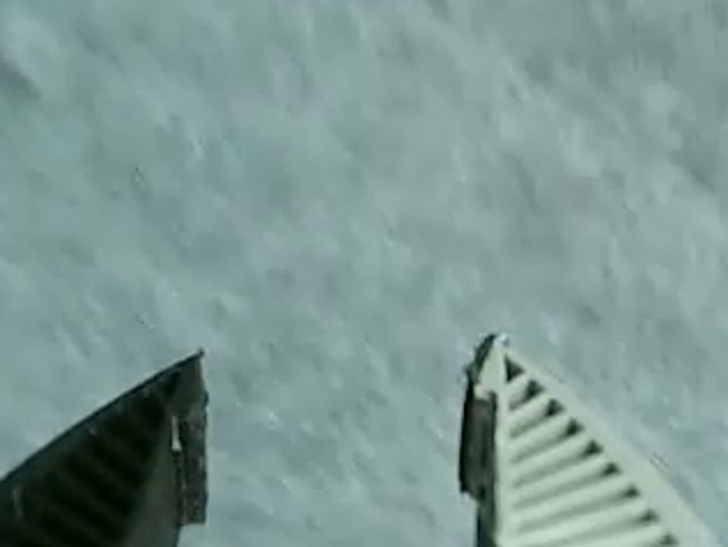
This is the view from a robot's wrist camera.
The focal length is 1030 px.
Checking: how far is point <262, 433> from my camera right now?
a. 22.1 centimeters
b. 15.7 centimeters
a. 22.1 centimeters
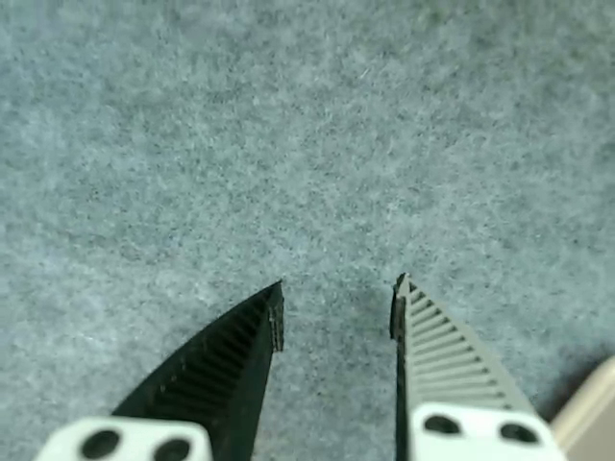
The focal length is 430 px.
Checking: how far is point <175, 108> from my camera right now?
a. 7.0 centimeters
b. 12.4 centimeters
b. 12.4 centimeters
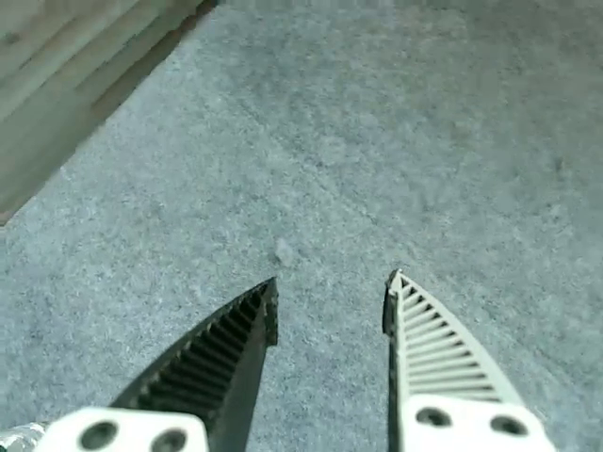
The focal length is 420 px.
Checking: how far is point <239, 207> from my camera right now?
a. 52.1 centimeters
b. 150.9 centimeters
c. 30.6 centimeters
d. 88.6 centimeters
c. 30.6 centimeters
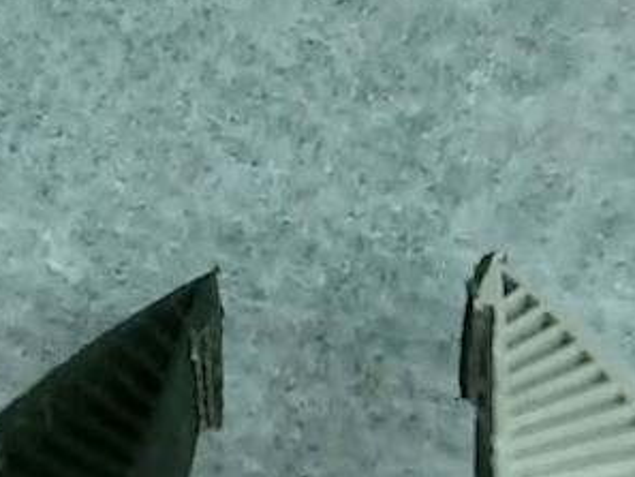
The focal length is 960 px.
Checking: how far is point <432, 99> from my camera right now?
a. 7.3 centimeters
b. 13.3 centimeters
b. 13.3 centimeters
